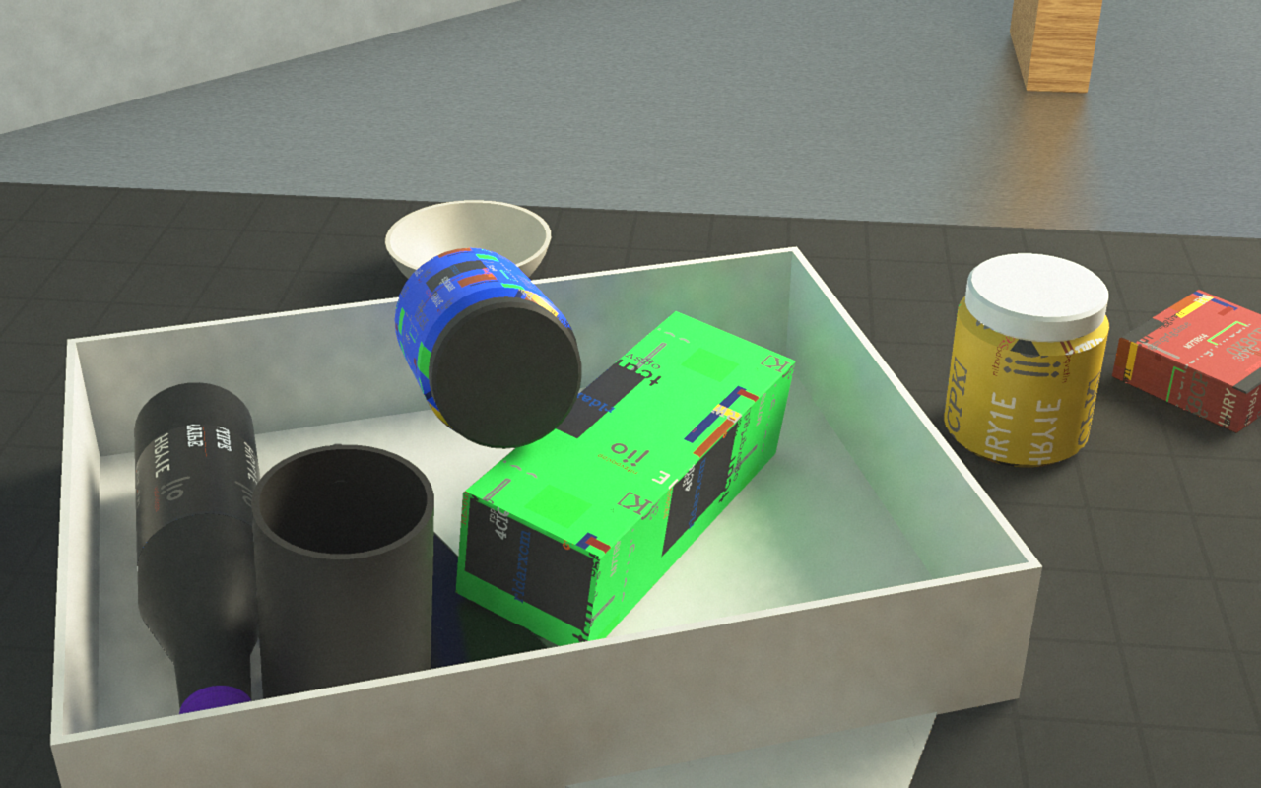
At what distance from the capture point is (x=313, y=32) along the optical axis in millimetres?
3563

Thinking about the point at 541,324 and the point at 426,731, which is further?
the point at 541,324

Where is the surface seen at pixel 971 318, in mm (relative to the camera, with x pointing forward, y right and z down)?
(850, 179, -40)

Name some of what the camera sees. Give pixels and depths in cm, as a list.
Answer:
- bottle (198, 539): 71.5 cm
- jar (1027, 360): 82.9 cm

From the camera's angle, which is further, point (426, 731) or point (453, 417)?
point (453, 417)

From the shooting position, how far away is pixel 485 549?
73.3cm

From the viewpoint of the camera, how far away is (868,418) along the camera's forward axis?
0.841 metres

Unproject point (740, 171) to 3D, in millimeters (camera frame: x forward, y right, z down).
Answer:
(3072, 209, -422)

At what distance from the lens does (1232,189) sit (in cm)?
301.1

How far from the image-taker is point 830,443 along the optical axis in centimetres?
88.4

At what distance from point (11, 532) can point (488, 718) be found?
31.9cm

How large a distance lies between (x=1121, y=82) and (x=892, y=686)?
9.906ft

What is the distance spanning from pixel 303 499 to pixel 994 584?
0.292 meters

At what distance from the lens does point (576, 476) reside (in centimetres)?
74.1

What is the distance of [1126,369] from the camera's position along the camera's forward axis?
93.8 centimetres

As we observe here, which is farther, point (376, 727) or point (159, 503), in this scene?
point (159, 503)

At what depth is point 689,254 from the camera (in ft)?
3.530

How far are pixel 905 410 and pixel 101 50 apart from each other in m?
2.846
